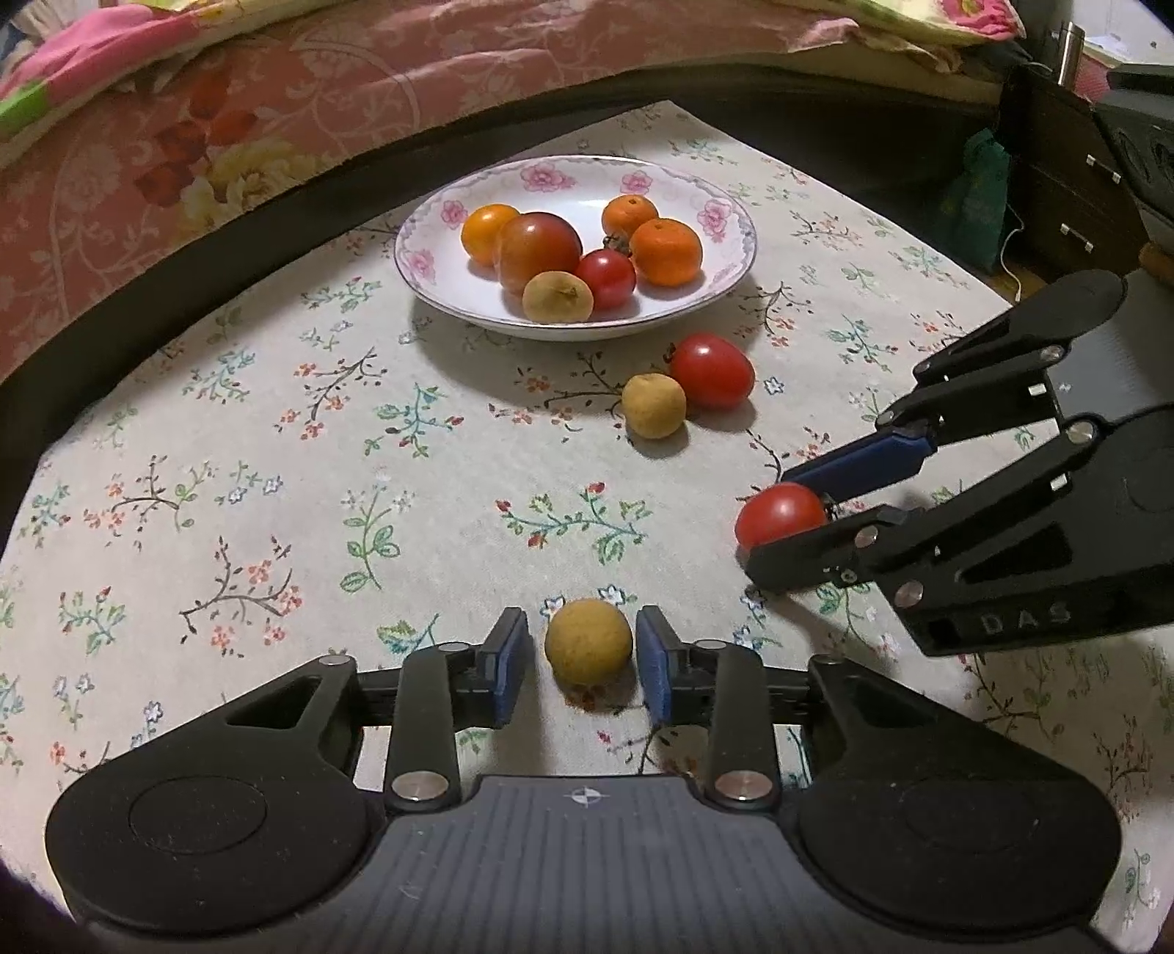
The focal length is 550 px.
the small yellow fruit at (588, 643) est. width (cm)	2.5
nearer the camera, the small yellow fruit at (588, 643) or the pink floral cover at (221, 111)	small yellow fruit
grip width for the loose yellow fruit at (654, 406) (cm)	2.6
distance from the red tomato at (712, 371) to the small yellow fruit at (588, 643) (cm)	11.7
